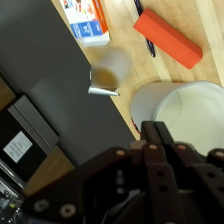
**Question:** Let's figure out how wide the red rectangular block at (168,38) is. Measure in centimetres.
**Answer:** Roughly 4.6 cm.

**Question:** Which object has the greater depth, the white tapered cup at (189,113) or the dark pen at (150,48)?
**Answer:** My answer is the dark pen.

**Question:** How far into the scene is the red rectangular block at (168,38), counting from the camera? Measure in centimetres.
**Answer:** The camera is 44.6 cm from the red rectangular block at (168,38).

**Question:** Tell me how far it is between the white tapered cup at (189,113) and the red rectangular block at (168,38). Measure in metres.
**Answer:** I get 0.253 m.

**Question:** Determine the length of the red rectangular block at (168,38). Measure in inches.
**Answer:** It's about 5.8 in long.

